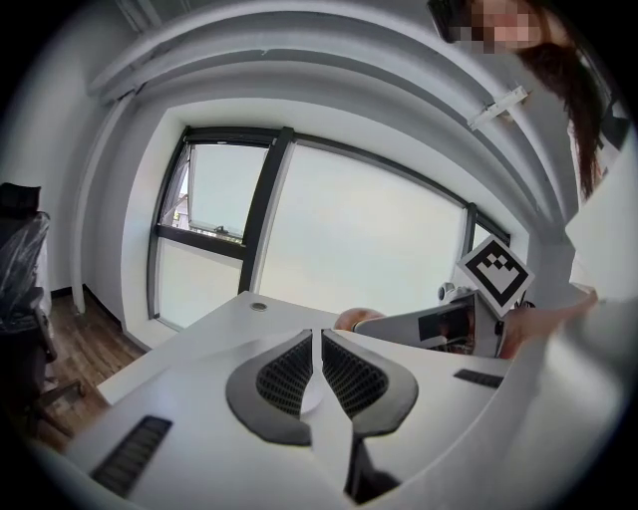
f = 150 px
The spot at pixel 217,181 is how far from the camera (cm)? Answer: 102.8 cm
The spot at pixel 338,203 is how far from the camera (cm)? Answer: 98.8 cm
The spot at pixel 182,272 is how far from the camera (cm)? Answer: 93.5 cm
